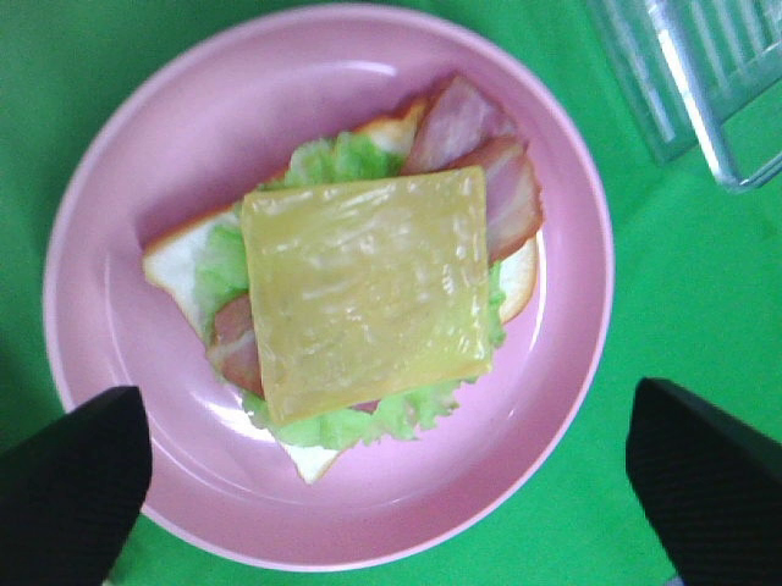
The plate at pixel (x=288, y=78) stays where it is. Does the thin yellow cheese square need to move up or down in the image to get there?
Up
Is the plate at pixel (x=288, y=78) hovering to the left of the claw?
Yes
